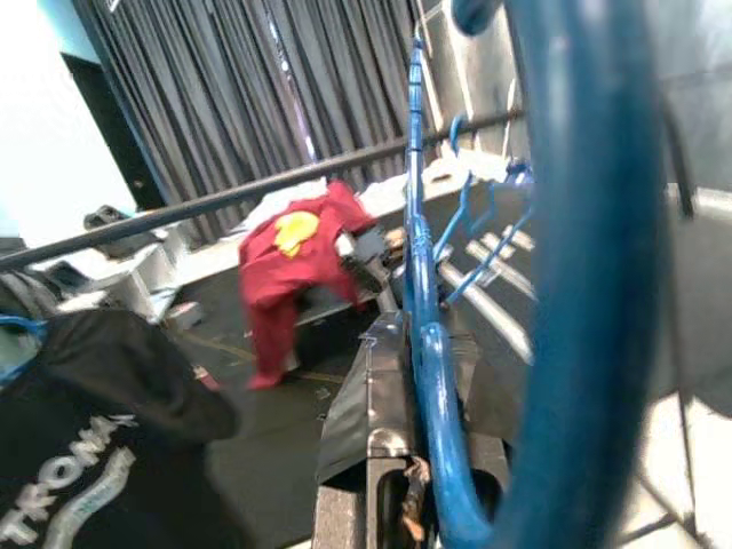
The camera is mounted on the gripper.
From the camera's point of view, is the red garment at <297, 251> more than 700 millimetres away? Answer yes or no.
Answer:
Yes
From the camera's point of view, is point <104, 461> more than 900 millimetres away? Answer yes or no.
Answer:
No
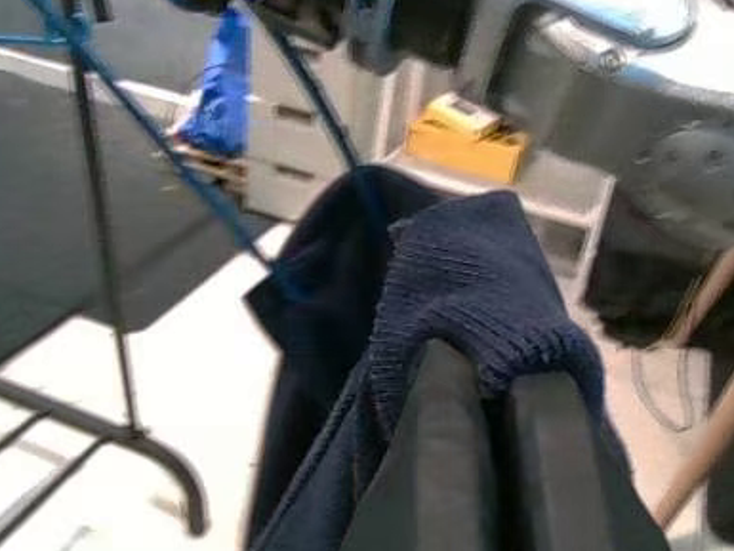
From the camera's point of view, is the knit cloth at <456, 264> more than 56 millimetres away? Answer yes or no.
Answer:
Yes
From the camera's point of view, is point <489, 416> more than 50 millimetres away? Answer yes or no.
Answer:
Yes
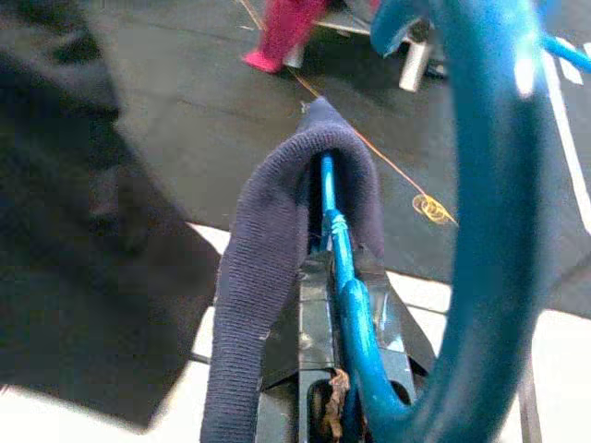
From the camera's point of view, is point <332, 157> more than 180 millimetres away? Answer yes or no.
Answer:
No
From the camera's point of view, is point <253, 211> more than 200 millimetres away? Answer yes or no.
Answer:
No
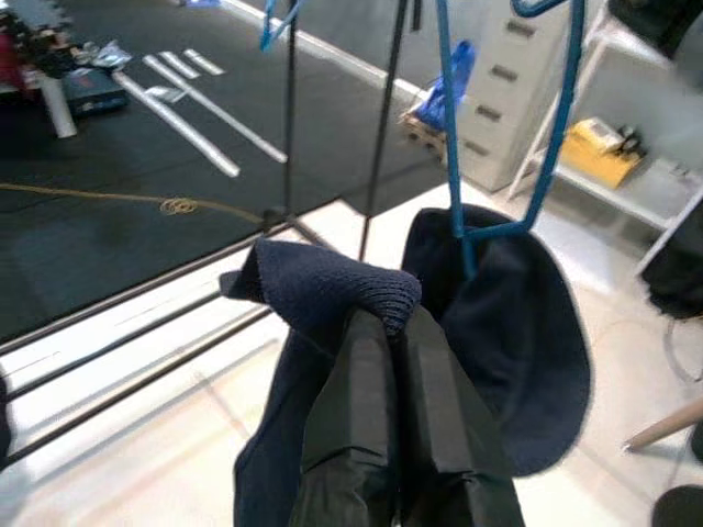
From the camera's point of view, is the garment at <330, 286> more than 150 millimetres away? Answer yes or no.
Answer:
No
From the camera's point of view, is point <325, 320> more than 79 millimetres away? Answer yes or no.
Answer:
Yes
